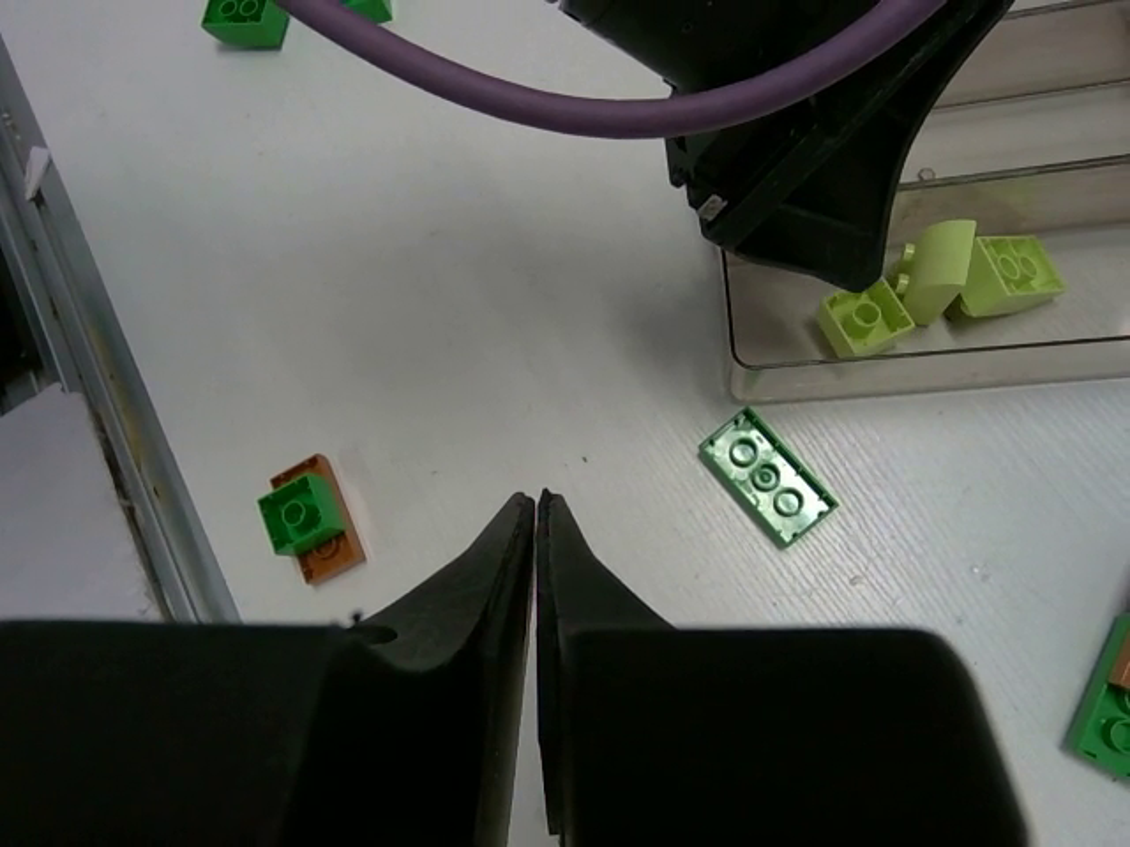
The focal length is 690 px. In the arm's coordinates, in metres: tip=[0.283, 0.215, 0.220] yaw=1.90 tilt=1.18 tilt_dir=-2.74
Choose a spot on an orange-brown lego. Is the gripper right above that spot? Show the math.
Orange-brown lego: at (343, 551)
Going straight down, the gripper lands at: (624, 580)
Offset right in the picture: about -0.148 m
Offset up in the picture: about 0.016 m
Picture right, in the arm's axes = (cos(yaw), sin(yaw)) = (cos(1.90), sin(1.90)) = (-0.323, 0.946)
Picture up, in the arm's axes = (-sin(yaw), cos(yaw)) = (-0.946, -0.323)
Move = offset right * picture right + offset up * picture up = -0.148 * (-0.323, 0.946) + 0.016 * (-0.946, -0.323) = (0.033, -0.145) m
Goal = tip + move = (0.283, 0.215) + (0.033, -0.145) = (0.316, 0.070) m
Length of the move = sqrt(0.033^2 + (-0.145)^2) = 0.149 m
Lined up (within 0.02 m)? 0.149 >= 0.02, so no
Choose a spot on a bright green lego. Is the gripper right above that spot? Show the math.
Bright green lego: at (747, 457)
Going straight down, the gripper lands at: (624, 580)
Offset right in the picture: about 0.063 m
Offset up in the picture: about 0.058 m
Picture right, in the arm's axes = (cos(yaw), sin(yaw)) = (cos(1.90), sin(1.90)) = (-0.323, 0.946)
Picture up, in the arm's axes = (-sin(yaw), cos(yaw)) = (-0.946, -0.323)
Move = offset right * picture right + offset up * picture up = 0.063 * (-0.323, 0.946) + 0.058 * (-0.946, -0.323) = (-0.075, 0.041) m
Goal = tip + move = (0.283, 0.215) + (-0.075, 0.041) = (0.208, 0.256) m
Length of the move = sqrt((-0.075)^2 + 0.041^2) = 0.085 m
Lined up (within 0.02 m)? 0.085 >= 0.02, so no
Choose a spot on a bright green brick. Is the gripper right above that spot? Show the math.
Bright green brick: at (1100, 731)
Going straight down, the gripper lands at: (624, 580)
Offset right in the picture: about 0.198 m
Offset up in the picture: about -0.064 m
Picture right, in the arm's axes = (cos(yaw), sin(yaw)) = (cos(1.90), sin(1.90)) = (-0.323, 0.946)
Picture up, in the arm's axes = (-sin(yaw), cos(yaw)) = (-0.946, -0.323)
Move = offset right * picture right + offset up * picture up = 0.198 * (-0.323, 0.946) + (-0.064) * (-0.946, -0.323) = (-0.003, 0.208) m
Goal = tip + move = (0.283, 0.215) + (-0.003, 0.208) = (0.280, 0.423) m
Length of the move = sqrt((-0.003)^2 + 0.208^2) = 0.208 m
Lined up (within 0.02 m)? 0.208 >= 0.02, so no
